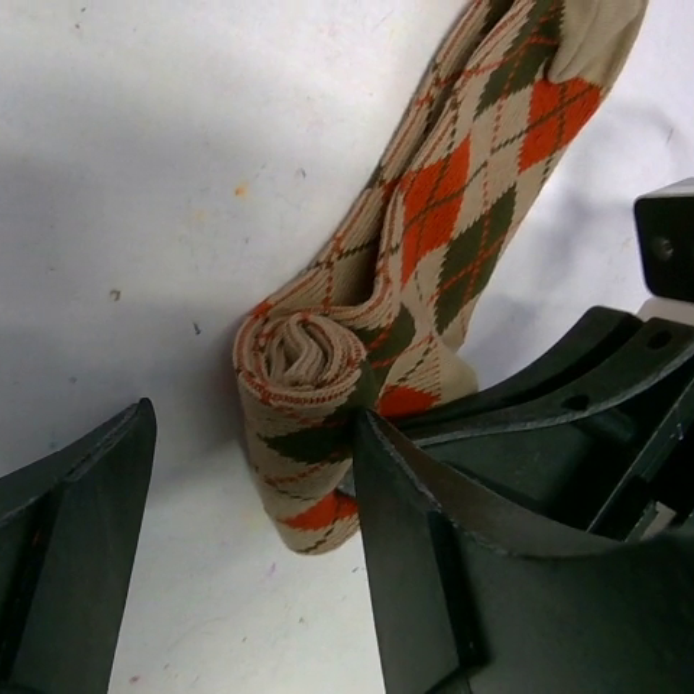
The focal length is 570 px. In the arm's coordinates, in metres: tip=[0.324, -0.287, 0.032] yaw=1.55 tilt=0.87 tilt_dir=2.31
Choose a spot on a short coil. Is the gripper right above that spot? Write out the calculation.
Short coil: pixel (305, 420)
Where the gripper would land: (251, 417)
Error right in the image ≈ 0.010 m
Error up in the image ≈ 0.000 m
Image right, in the arm's axes = (cos(yaw), sin(yaw)) = (cos(1.55), sin(1.55)) = (0.021, 1.000)
Image up, in the arm's axes = (-sin(yaw), cos(yaw)) = (-1.000, 0.021)
Move = error right × image right + error up × image up = 0.010 × (0.021, 1.000) + 0.000 × (-1.000, 0.021) = (0.000, 0.010) m
New position = tip + move = (0.324, -0.287) + (0.000, 0.010) = (0.324, -0.277) m
Length of the move = √(0.000² + 0.010²) = 0.010 m
Lined up (within 0.02 m)? 0.010 < 0.02, so yes
